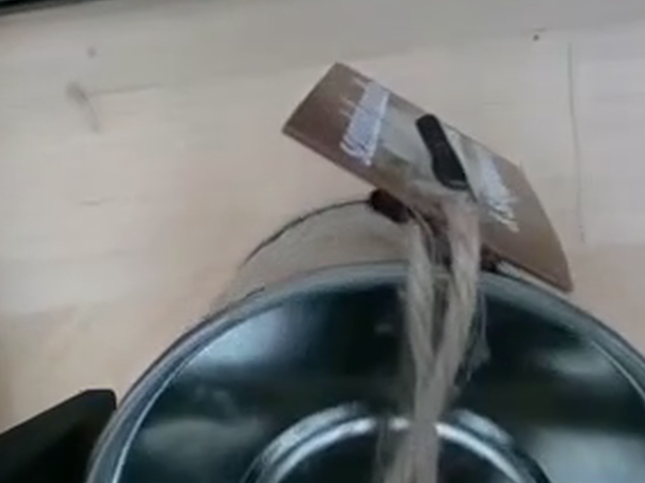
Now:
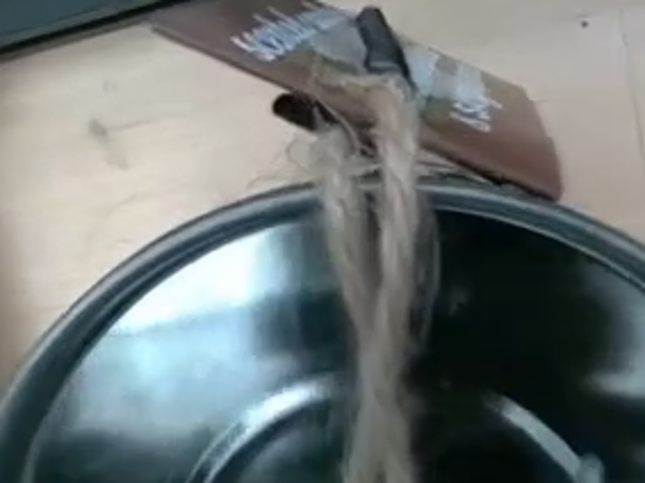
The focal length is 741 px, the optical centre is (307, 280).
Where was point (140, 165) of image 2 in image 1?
[119, 130]
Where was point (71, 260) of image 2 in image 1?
[41, 219]
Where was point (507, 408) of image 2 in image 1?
moved
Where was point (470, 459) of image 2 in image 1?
moved
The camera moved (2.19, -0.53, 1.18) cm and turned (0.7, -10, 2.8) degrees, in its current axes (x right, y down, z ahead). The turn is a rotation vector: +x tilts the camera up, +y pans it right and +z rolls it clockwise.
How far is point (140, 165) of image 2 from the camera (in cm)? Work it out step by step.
Match in image 1: (119, 130)
Lens distortion: small
With the camera's turn undone = (119, 130) rotated by (-0.7, 10, -2.8) degrees = (246, 150)
Shift in x = 246 − 140 = 106 px
Pixels from centre = 246 − 307 = -61 px
Depth = (focal length × move right − pixels from centre × move ahead) / shift = (741 × 2.19 − (-61) × 1.18) / 106 = (1622.79 − (-71.98)) / 106 = 1694.77 / 106 = 16.0 cm
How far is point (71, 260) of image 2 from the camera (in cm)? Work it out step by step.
Match in image 1: (41, 219)
Lens distortion: small
With the camera's turn undone = (41, 219) rotated by (-0.7, 10, -2.8) degrees = (178, 240)
Shift in x = 178 − 71 = 107 px
Pixels from centre = 178 − 307 = -129 px
Depth = (focal length × move right − pixels from centre × move ahead) / shift = (741 × 2.19 − (-129) × 1.18) / 107 = (1622.79 − (-152.22)) / 107 = 1775.01 / 107 = 16.6 cm
